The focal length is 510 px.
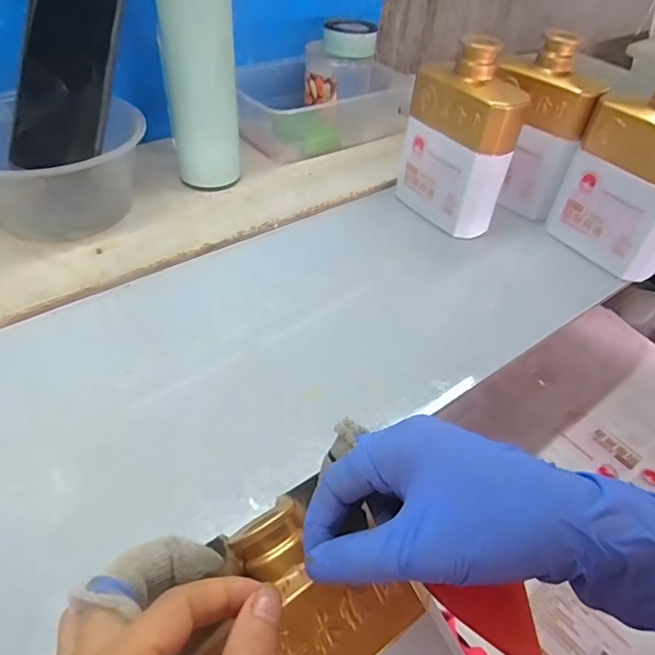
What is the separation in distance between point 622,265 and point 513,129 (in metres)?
0.164

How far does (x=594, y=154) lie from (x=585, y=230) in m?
0.069

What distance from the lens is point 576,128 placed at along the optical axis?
18.57 inches

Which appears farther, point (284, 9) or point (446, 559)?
point (284, 9)

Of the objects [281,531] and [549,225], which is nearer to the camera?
[281,531]

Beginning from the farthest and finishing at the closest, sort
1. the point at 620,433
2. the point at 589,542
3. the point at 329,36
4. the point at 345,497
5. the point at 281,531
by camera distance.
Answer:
the point at 329,36, the point at 620,433, the point at 281,531, the point at 345,497, the point at 589,542

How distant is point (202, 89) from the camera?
18.51 inches

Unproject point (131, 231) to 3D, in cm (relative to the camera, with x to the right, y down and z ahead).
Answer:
(-17.9, -8.7, 46.3)

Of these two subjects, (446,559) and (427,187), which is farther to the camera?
(427,187)

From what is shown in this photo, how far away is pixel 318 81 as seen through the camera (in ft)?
1.992

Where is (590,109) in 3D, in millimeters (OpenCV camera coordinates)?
(236, -196, 455)

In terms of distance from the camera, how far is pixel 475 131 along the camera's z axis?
44.0cm

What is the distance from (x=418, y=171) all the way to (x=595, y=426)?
0.308m

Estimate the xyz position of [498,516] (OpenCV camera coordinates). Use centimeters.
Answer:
(6.4, 7.1, 19.0)

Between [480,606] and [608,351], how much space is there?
439 millimetres

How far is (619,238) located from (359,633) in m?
0.410

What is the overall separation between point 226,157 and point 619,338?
46.7 cm

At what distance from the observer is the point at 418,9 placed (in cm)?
74.0

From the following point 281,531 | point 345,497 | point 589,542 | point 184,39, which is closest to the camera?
point 589,542

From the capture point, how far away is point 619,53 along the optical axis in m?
1.111

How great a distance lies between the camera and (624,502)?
200 millimetres

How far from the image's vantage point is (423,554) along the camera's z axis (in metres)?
0.191

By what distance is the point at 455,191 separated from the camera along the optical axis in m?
0.485
